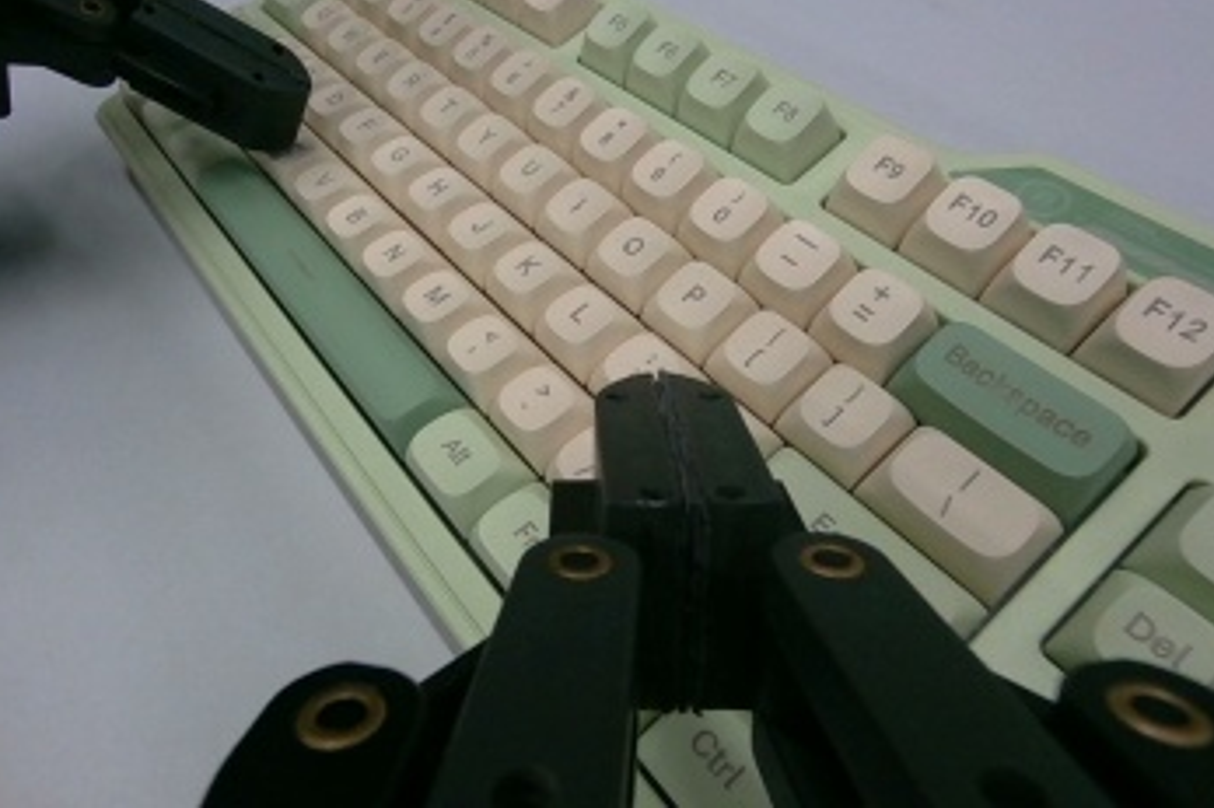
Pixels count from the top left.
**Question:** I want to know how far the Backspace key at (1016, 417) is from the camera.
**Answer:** Estimated at 12.3 centimetres.

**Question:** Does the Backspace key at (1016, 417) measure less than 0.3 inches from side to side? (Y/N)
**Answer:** N

